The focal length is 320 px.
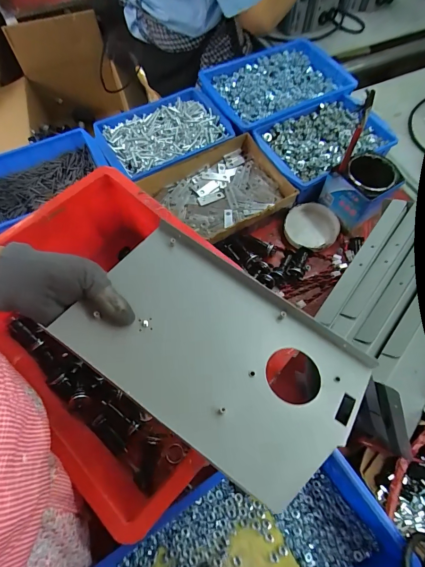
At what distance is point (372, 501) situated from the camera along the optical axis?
372 millimetres

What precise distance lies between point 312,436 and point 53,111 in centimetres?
164.3

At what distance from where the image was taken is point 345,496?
16.22 inches

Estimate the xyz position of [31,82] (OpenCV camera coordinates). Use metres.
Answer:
(-0.744, -0.823, 1.322)

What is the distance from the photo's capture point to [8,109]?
124.7cm

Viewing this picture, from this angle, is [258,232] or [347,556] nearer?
[347,556]

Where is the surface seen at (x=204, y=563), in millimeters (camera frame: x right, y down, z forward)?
(-9, 335, 385)

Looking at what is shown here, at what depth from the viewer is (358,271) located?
41.2cm

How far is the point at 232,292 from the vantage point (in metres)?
0.342

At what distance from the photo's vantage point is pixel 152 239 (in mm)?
362

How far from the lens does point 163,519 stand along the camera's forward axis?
352 millimetres

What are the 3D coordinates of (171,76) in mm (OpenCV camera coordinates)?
(-131, -656, 1022)

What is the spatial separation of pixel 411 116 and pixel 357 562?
93.5cm

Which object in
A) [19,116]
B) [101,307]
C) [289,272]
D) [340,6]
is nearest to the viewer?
[101,307]

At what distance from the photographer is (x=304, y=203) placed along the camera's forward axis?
0.641 metres

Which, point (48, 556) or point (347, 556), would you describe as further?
point (347, 556)

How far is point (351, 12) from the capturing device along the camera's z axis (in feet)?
3.431

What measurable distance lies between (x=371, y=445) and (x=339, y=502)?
0.085 meters

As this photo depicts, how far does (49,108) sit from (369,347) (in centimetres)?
160.2

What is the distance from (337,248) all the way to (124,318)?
45.4 cm

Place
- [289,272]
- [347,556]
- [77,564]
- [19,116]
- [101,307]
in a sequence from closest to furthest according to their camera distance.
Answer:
[101,307] < [77,564] < [347,556] < [289,272] < [19,116]

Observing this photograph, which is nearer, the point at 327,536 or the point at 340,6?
the point at 327,536

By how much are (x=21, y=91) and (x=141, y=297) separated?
4.378 feet
